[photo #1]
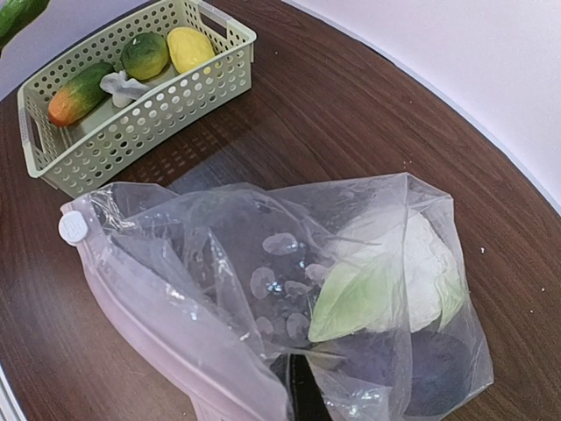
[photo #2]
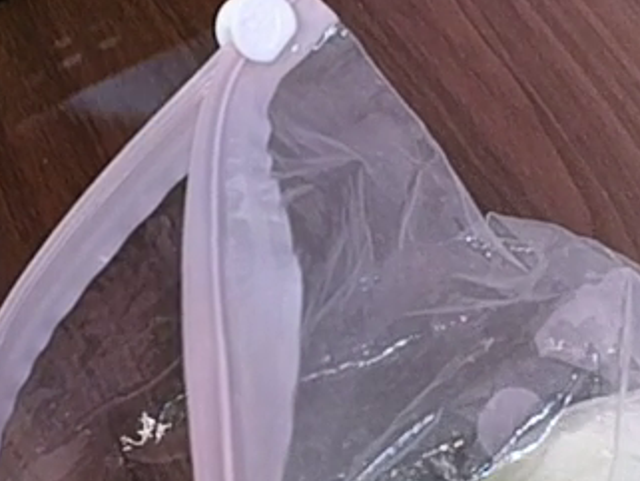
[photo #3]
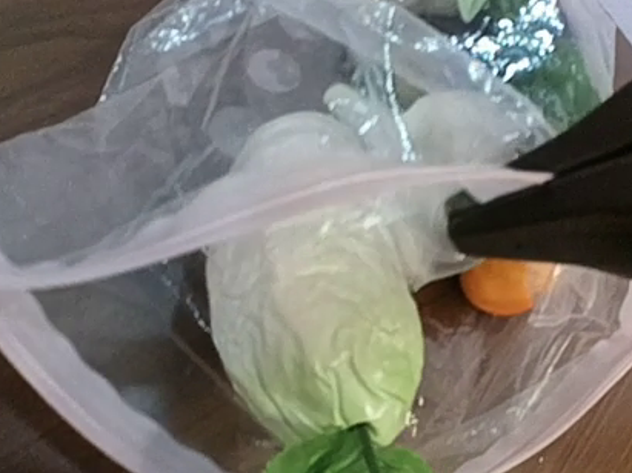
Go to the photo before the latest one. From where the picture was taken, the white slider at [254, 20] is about 13.8cm away.
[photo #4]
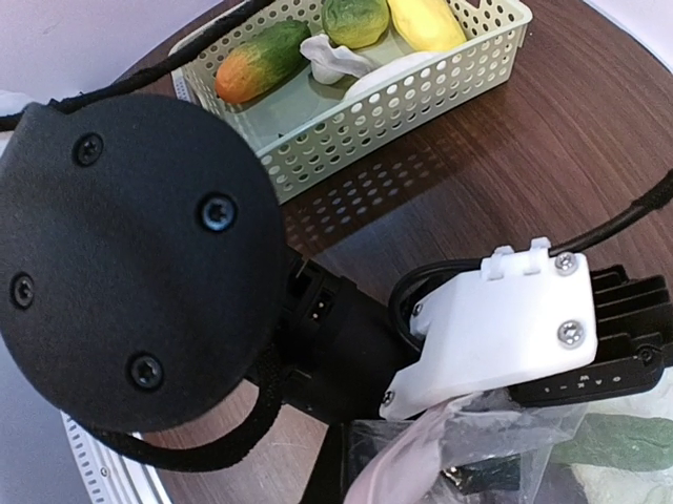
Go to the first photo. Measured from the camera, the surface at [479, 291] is 27.0cm away.
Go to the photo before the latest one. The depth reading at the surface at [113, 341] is 15.6cm.
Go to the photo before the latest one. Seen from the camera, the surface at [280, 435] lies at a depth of 10.9cm.
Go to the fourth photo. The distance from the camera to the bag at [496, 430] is 8.8cm.
